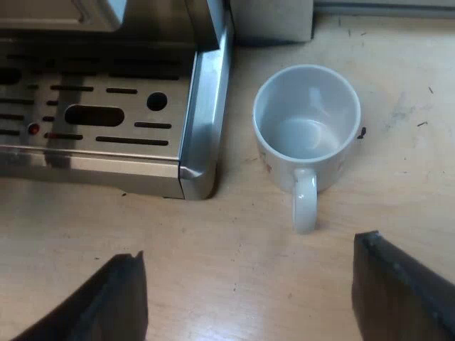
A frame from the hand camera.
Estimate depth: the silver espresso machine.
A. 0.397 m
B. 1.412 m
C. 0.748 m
A
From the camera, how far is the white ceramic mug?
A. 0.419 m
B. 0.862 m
A
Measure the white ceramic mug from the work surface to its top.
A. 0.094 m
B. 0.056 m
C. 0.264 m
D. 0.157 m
A
